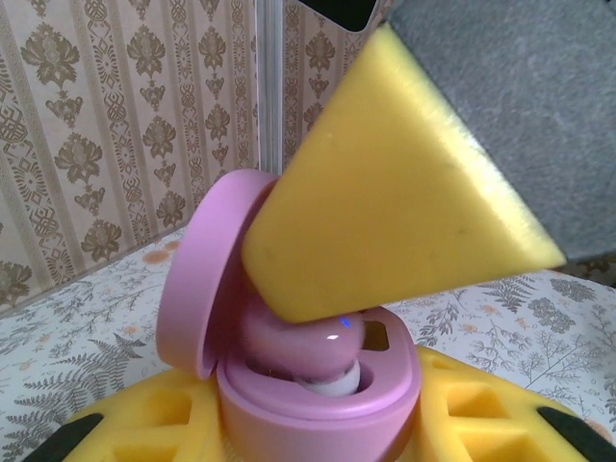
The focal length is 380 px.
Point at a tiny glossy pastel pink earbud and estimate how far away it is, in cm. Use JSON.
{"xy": [315, 351], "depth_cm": 5.9}
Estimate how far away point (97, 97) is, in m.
0.54
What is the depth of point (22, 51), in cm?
44.8
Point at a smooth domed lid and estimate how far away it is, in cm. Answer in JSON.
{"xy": [206, 291], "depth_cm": 5.4}
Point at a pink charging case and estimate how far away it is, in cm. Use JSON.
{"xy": [276, 421], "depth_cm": 5.6}
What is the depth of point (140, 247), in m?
0.66
